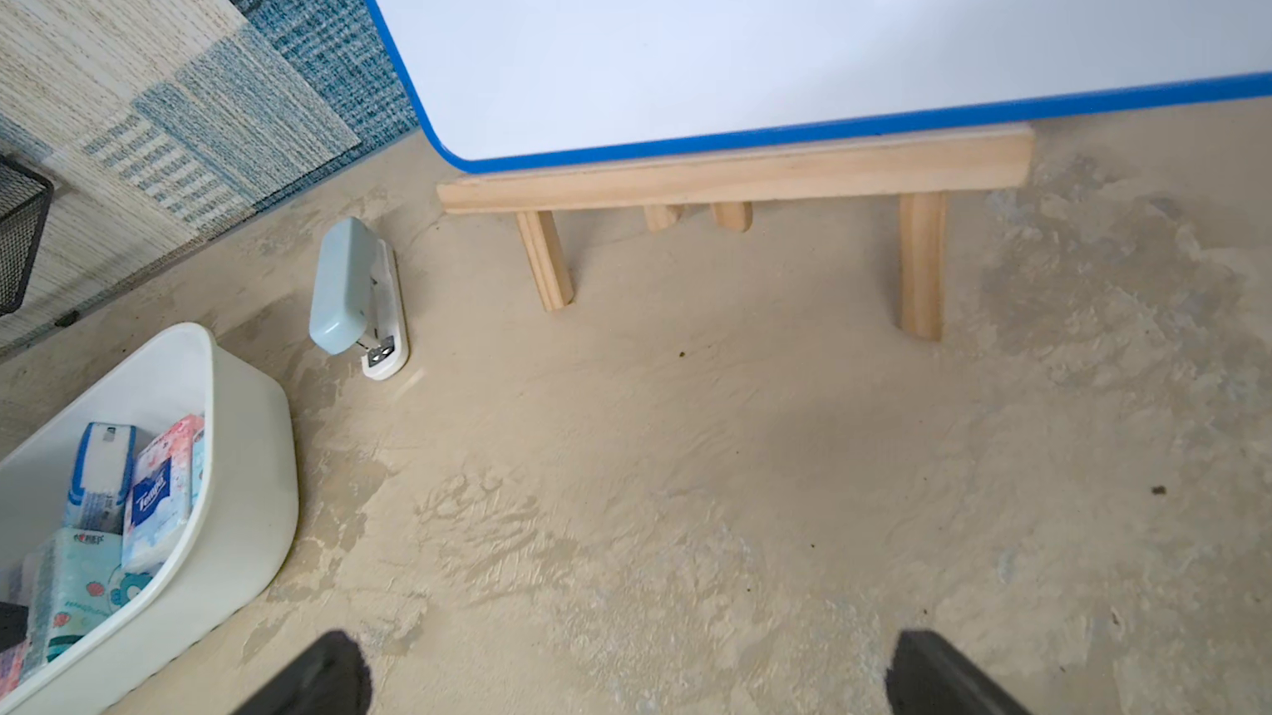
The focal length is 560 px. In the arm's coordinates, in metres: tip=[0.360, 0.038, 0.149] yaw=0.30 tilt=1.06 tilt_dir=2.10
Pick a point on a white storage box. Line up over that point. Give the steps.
White storage box: at (179, 378)
Where the gripper would land: (771, 696)
Error right in the picture ≈ -0.345 m
Error up in the picture ≈ 0.163 m
Picture right, in the arm's axes = (cos(yaw), sin(yaw)) = (cos(0.30), sin(0.30)) = (0.955, 0.296)
Picture up, in the arm's axes = (-sin(yaw), cos(yaw)) = (-0.296, 0.955)
Move = error right × picture right + error up × picture up = -0.345 × (0.955, 0.296) + 0.163 × (-0.296, 0.955) = (-0.378, 0.054) m
Goal = tip + move = (0.360, 0.038) + (-0.378, 0.054) = (-0.018, 0.092) m
Length of the move = √((-0.378)² + 0.054²) = 0.382 m
Lined up already (within 0.02 m)? 0.382 ≥ 0.02, so no
